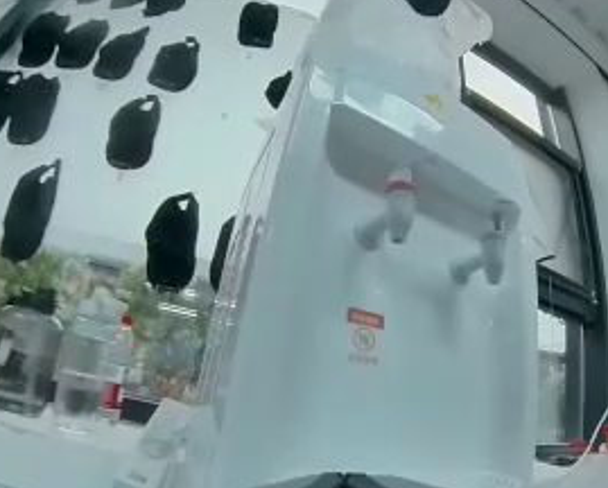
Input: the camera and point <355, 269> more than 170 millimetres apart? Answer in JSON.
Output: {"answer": true}
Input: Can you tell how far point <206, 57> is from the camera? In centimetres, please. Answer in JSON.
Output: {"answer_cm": 114.6}
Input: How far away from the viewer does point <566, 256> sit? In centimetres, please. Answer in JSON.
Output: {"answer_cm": 134.0}
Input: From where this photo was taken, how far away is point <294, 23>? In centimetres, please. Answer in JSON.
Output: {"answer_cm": 134.6}
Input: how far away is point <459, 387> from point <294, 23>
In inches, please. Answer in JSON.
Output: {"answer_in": 59.7}
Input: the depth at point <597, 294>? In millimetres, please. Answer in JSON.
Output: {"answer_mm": 1254}
